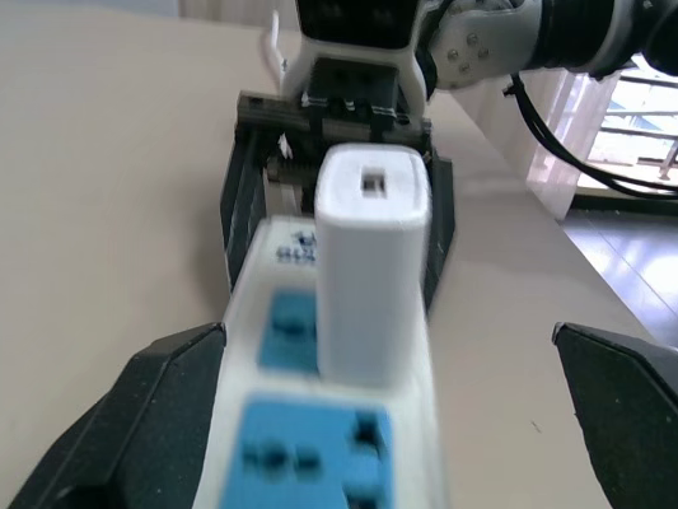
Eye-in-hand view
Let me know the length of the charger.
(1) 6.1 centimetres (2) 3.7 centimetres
1

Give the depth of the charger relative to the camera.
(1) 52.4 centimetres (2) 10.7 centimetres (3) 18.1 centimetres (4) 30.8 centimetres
2

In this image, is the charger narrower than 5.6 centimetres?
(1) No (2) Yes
2

